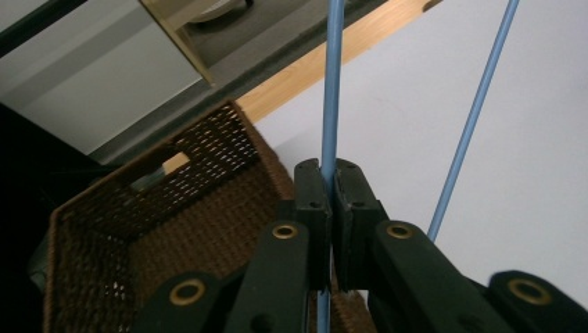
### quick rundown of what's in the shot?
A brown woven basket, thin blue rods or wires, a white surface with a wood-colored edge, and the black gripper fingers.

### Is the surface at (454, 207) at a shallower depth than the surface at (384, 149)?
Yes.

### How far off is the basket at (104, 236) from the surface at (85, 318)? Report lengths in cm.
11.6

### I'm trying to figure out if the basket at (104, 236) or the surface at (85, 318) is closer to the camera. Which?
surface at (85, 318)

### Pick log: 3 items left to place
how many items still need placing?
3 items

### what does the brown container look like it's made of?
Woven wicker or similar fiber

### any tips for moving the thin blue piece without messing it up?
Grip it firmly but gently and move slowly so it doesn't bend or snag on the things around it.

